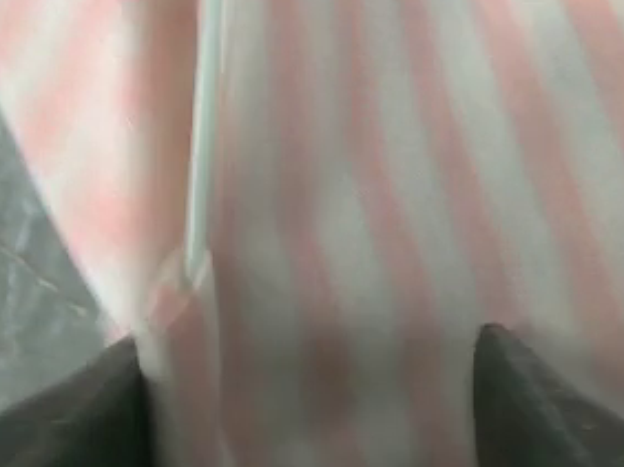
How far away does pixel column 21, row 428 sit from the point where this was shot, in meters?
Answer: It's about 0.098 meters away.
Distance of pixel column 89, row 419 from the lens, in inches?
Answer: Pixel column 89, row 419 sits about 4.0 inches away.
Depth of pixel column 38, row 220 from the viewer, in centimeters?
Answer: Approximately 49.8 centimeters.
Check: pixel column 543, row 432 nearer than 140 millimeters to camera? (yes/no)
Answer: Yes.
